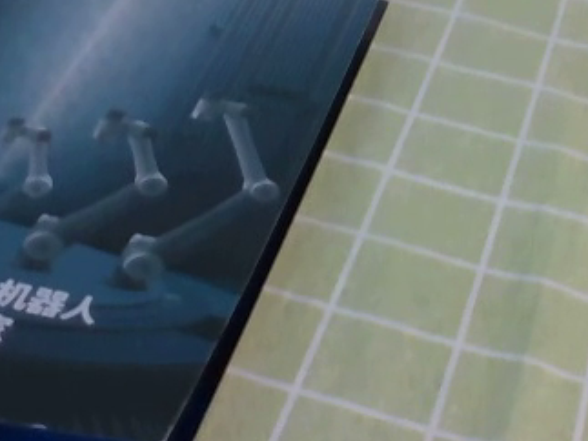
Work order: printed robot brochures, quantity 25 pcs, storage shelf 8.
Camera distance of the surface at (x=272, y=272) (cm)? 40.8
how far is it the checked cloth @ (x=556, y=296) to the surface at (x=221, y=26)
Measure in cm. 19.3
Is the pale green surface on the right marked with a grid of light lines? Yes, light lines cross the pale green surface in a grid.
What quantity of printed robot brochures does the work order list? The work order lists 25 pcs of printed robot brochures.
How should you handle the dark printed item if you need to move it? Grip it gently by its edge.
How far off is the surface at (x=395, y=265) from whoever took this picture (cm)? 41.3
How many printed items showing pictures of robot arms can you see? Just one.
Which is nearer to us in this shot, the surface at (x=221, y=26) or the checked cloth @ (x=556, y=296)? checked cloth @ (x=556, y=296)
